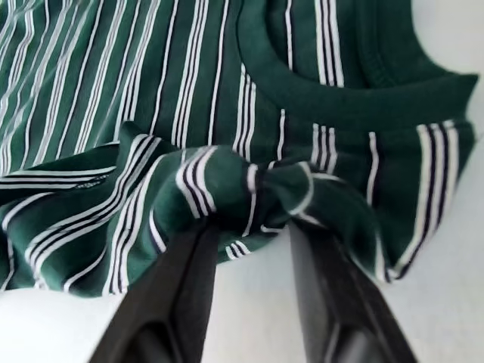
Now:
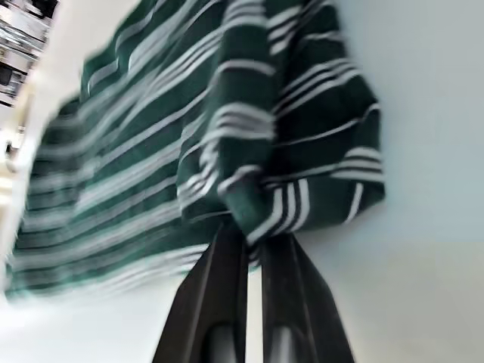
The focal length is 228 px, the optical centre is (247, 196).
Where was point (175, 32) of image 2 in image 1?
out of view
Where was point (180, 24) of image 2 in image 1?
out of view
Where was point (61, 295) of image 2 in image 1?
out of view
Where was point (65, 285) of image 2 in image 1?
out of view
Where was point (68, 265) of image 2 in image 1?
out of view
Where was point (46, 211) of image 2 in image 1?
out of view
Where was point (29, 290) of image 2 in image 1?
out of view
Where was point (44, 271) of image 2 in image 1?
out of view
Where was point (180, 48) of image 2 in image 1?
out of view
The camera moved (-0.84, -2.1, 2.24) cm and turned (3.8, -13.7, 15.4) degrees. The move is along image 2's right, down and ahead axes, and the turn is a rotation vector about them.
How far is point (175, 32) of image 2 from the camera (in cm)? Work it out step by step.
In image 1: out of view, so can't triangulate
Estimated depth: about 16.5 cm
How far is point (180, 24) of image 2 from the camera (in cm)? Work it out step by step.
In image 1: out of view, so can't triangulate
Estimated depth: about 16.4 cm
